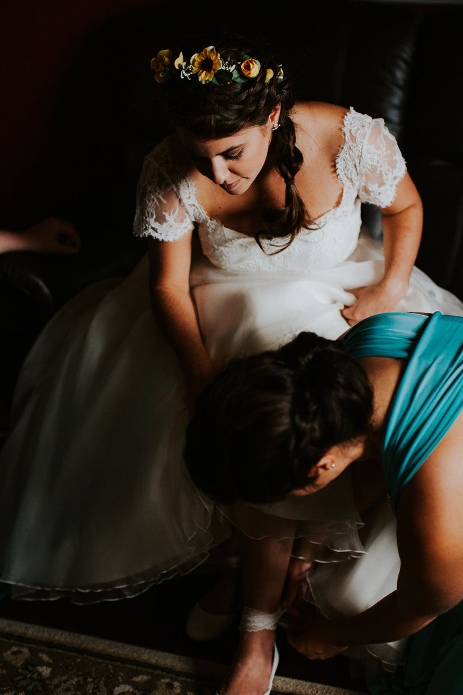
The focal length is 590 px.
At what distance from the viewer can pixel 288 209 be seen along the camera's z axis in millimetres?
1389

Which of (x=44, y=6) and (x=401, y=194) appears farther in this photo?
(x=44, y=6)

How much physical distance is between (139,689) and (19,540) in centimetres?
45

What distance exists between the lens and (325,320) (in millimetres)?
1350

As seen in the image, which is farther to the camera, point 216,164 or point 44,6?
point 44,6

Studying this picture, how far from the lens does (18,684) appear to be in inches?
53.1

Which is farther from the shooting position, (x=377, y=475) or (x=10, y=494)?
(x=10, y=494)

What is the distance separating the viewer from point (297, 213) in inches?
55.2

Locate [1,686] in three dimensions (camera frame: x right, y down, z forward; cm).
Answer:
(-53, 78, 135)

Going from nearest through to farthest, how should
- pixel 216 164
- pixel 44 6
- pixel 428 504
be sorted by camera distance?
1. pixel 428 504
2. pixel 216 164
3. pixel 44 6

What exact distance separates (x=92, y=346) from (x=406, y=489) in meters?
0.92

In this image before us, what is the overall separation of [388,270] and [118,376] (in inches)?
28.9

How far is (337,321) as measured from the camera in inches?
54.1

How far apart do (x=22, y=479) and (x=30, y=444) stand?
97mm

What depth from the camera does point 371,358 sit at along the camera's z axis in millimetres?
1010

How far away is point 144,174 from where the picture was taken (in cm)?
148

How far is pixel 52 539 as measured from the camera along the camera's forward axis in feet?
4.76

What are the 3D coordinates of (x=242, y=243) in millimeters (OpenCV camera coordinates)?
(26, -257, 1455)

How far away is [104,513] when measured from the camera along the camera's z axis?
1.39 metres

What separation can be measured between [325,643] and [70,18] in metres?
2.15

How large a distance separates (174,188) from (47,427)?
682 millimetres

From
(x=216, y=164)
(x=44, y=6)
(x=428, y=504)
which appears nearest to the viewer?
(x=428, y=504)

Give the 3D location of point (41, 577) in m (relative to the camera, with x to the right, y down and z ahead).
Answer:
(-0.47, 0.57, 1.44)
